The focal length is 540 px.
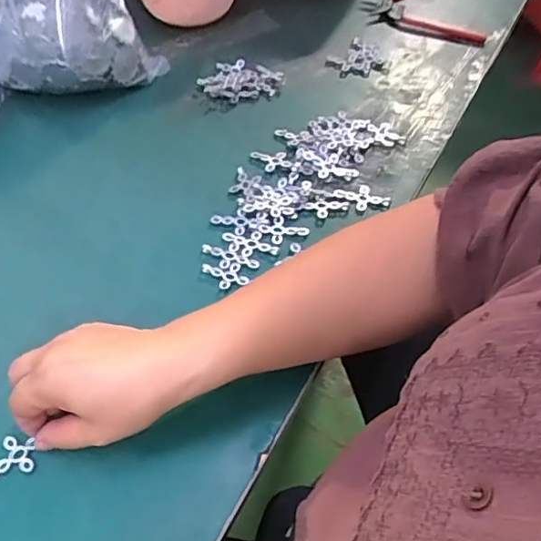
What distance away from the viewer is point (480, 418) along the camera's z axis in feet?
0.776

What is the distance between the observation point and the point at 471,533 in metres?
0.211

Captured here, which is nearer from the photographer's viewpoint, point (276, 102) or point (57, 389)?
point (57, 389)

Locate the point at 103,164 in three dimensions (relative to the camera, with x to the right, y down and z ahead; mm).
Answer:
(-158, -98, 516)

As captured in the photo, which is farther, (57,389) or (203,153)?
(203,153)

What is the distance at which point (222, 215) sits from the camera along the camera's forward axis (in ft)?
1.568

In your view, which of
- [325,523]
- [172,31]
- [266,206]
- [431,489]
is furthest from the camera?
[172,31]

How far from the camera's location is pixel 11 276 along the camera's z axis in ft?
1.391

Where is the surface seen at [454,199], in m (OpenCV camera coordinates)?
(0.110, -0.042, 0.340)

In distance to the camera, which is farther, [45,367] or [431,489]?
[45,367]

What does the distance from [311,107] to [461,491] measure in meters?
0.432

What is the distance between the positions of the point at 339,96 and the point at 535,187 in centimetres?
32.4

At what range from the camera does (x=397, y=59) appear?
650 millimetres

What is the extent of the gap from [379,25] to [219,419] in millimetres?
529

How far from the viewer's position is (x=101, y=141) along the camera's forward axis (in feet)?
1.747

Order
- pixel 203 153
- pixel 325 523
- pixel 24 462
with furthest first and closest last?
pixel 203 153, pixel 24 462, pixel 325 523

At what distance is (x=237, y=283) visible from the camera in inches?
17.10

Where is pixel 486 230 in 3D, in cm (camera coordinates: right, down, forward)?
(12.2, -2.1, 31.9)

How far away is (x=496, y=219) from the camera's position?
0.318 metres

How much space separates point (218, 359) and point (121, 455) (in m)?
0.101

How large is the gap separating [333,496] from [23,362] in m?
0.206

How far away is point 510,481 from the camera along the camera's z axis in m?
0.214

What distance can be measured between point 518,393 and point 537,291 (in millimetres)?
56
